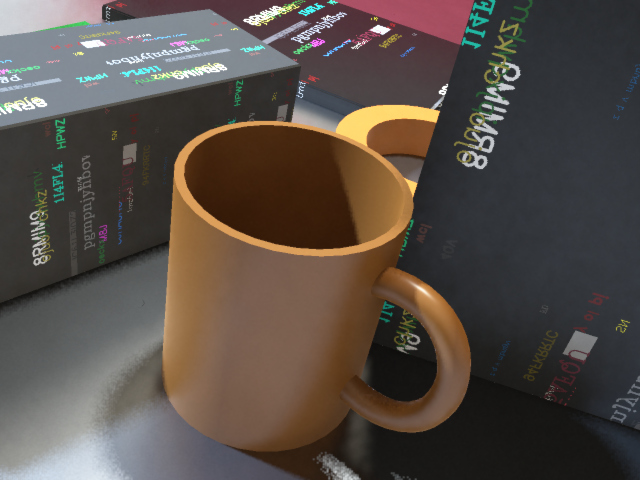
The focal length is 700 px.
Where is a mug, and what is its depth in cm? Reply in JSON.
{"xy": [286, 308], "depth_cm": 20.0}
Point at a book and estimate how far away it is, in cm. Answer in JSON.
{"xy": [331, 48], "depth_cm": 51.6}
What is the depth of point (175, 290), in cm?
22.1
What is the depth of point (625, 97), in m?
0.211
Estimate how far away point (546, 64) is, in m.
0.211
